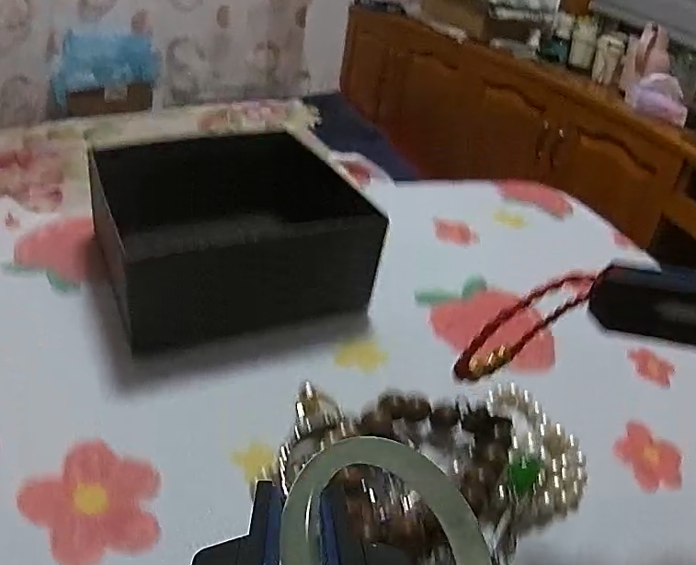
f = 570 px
### Where along the depth axis is point (289, 60), counting from the camera?
~213.7 cm

### nearer the camera? point (622, 53) or point (190, 29)
Point (622, 53)

### Who's farther from the camera here, point (458, 350) or point (528, 504)?
Point (458, 350)

